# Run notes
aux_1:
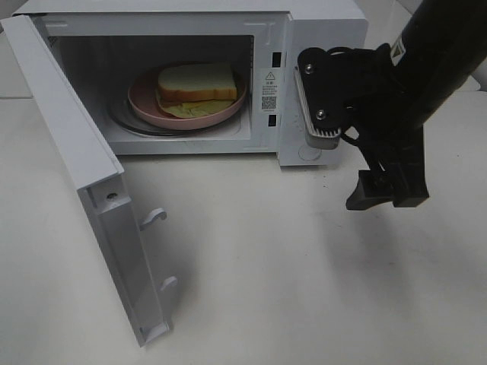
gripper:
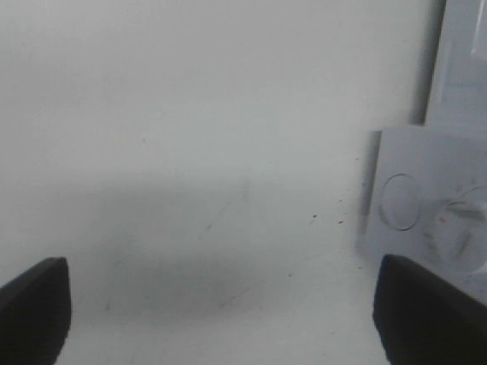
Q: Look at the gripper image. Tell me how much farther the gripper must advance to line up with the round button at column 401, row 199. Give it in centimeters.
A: Close to 15.6 centimetres.
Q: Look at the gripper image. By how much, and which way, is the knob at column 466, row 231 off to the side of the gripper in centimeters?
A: 12.3 centimetres right, more or less.
